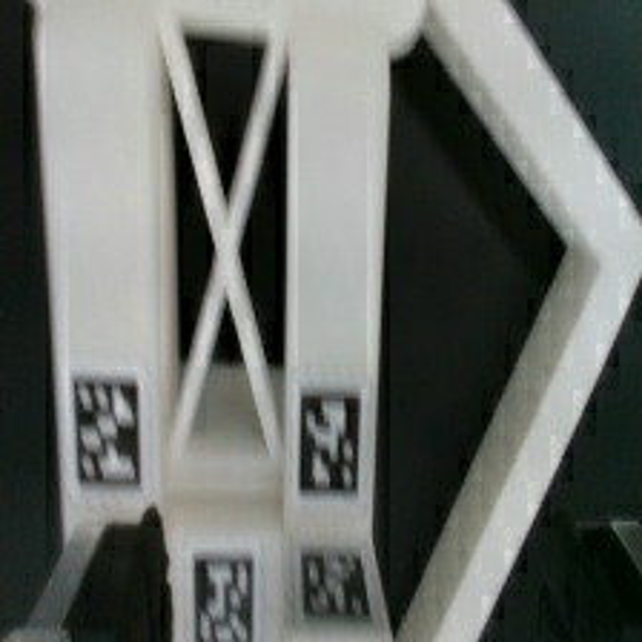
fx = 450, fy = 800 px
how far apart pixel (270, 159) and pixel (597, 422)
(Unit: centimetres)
20.6
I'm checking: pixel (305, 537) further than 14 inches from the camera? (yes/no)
No
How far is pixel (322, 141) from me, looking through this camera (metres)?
0.138
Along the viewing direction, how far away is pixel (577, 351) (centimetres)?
22.7
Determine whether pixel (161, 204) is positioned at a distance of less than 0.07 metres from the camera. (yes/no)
No
